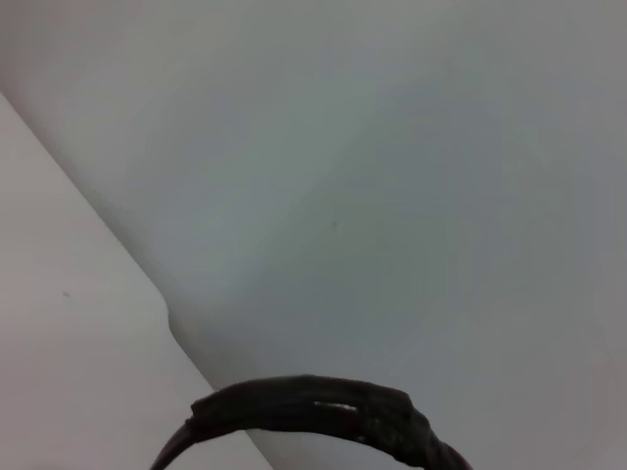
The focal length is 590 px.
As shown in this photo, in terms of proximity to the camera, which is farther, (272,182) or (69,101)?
(69,101)

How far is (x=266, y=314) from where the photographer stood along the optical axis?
46.4 centimetres

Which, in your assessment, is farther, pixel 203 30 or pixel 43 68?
pixel 43 68

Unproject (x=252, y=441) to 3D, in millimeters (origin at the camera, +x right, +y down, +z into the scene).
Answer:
(-51, 154, 449)

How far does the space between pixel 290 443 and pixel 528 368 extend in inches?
7.12

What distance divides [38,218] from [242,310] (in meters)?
0.191

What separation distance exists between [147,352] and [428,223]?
0.225 meters

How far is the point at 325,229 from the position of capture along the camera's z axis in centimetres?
44.7

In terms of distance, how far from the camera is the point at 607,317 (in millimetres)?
337

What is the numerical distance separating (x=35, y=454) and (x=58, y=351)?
0.286 feet

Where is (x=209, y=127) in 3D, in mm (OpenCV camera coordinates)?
(-98, -96, 522)

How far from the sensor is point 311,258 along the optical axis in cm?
45.0

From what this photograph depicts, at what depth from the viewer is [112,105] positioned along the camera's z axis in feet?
1.934

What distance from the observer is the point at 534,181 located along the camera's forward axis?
0.371m

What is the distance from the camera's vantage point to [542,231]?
364 mm

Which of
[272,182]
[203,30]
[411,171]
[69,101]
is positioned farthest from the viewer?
[69,101]

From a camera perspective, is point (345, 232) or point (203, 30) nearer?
point (345, 232)

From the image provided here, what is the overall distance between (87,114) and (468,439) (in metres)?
0.475

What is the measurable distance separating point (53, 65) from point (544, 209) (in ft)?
1.757

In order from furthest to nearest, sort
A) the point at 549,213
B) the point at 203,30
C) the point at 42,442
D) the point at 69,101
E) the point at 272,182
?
the point at 69,101 → the point at 203,30 → the point at 272,182 → the point at 549,213 → the point at 42,442

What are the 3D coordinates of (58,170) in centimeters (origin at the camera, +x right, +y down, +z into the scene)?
(-26.2, -6.6, 59.8)

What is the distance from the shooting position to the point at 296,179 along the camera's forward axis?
18.38 inches

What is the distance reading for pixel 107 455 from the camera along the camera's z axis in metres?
0.338
